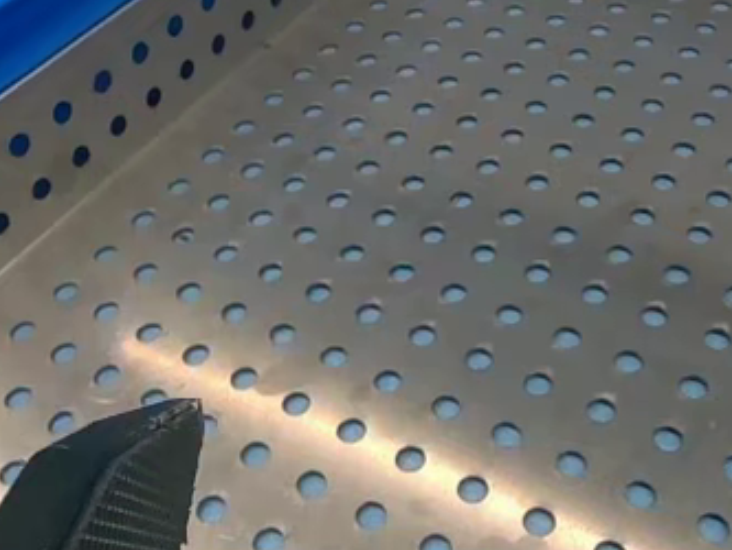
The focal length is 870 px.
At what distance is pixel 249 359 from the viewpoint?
0.240 metres

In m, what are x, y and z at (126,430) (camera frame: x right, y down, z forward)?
(-0.023, 0.015, 0.085)

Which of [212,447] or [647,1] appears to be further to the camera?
[647,1]

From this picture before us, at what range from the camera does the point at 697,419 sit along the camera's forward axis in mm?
213

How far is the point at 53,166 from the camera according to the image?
271 mm

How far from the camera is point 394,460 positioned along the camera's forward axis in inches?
8.38

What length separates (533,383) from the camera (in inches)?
8.84

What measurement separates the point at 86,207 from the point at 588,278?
0.533 ft

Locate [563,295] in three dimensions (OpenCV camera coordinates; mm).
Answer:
(56, 6, 244)

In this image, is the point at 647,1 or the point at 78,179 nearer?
the point at 78,179

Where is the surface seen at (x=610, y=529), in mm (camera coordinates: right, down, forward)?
(56, 58, 195)

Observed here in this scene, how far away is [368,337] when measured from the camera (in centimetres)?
24.1

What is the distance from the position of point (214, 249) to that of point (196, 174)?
0.125 ft

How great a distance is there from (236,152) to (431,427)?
0.132 meters

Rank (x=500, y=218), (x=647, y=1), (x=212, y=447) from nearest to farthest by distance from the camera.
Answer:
(x=212, y=447)
(x=500, y=218)
(x=647, y=1)

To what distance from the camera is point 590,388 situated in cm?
22.2

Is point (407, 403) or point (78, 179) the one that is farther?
point (78, 179)

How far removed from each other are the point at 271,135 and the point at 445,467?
14.6 centimetres

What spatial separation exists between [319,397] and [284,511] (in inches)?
1.33

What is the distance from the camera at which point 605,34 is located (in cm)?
32.9

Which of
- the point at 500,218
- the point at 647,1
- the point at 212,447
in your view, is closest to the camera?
the point at 212,447

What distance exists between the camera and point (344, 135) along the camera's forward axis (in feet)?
0.996

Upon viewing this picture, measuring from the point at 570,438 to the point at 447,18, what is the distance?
7.72 inches
